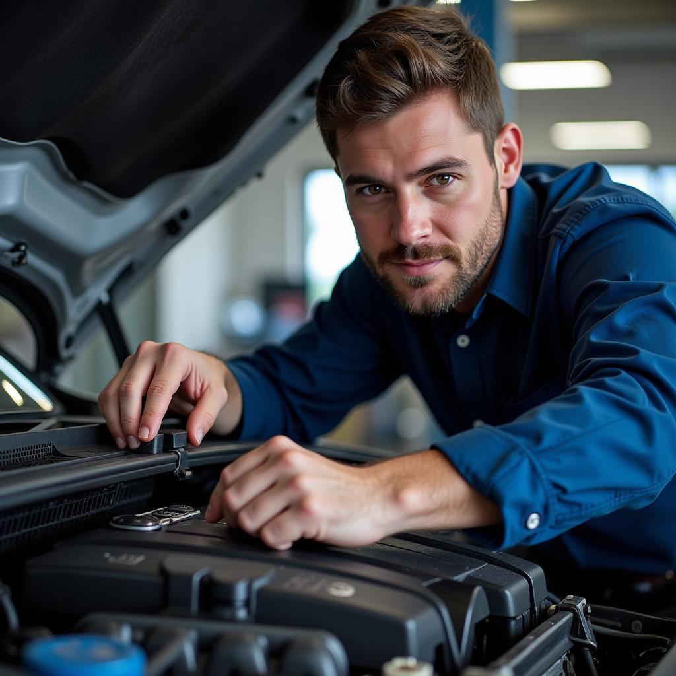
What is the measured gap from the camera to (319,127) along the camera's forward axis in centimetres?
136

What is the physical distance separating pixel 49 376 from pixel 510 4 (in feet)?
17.4

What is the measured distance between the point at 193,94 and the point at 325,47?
0.74 feet

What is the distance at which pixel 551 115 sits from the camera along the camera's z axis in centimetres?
850

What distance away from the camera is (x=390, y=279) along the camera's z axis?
4.25 feet

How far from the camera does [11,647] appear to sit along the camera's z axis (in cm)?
62

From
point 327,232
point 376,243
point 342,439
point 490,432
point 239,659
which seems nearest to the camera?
point 239,659

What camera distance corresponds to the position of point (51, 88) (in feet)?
3.55

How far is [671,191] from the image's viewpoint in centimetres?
830

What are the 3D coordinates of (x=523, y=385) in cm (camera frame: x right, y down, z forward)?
(28, 7, 130)

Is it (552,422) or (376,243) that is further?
(376,243)

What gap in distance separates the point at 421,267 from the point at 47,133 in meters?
0.56

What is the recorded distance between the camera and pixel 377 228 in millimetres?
1262

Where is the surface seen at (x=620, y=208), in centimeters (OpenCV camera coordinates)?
(39, -18, 117)

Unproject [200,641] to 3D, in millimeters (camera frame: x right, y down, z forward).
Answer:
(-108, 238, 670)

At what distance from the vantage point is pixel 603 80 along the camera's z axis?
8078 mm

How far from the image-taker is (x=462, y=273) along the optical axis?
1.27 metres

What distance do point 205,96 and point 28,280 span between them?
16.4 inches

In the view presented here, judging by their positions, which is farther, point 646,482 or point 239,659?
point 646,482

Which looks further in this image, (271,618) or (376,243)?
(376,243)

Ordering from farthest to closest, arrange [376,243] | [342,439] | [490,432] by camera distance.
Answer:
[342,439], [376,243], [490,432]

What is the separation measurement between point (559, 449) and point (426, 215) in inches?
18.2

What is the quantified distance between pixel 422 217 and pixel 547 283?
213 millimetres
